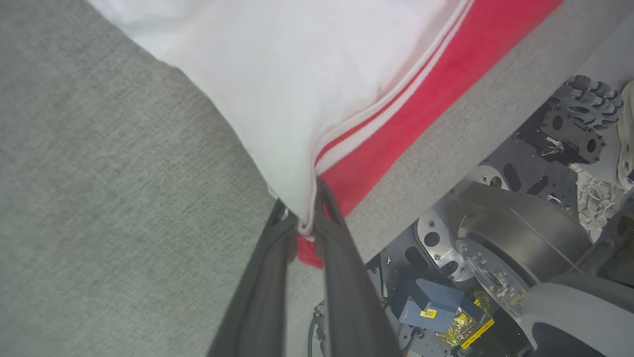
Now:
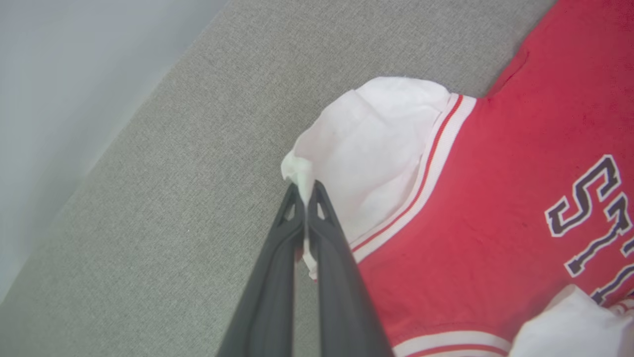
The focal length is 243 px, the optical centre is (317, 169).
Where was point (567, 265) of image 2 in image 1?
out of view
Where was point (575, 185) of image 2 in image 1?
out of view
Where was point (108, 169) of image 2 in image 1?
out of view
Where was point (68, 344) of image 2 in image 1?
out of view
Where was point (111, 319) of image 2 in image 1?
out of view
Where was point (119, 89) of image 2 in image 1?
out of view
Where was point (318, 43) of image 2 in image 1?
out of view
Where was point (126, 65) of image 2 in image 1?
out of view
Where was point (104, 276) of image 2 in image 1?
out of view
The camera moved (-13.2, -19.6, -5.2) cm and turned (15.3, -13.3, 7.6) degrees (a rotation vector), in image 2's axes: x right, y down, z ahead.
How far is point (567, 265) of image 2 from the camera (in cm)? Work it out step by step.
In image 1: out of view, so can't triangulate
Estimated depth ≈ 16.3 cm
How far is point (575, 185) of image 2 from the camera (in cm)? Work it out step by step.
In image 1: out of view, so can't triangulate
Estimated depth ≈ 16.7 cm
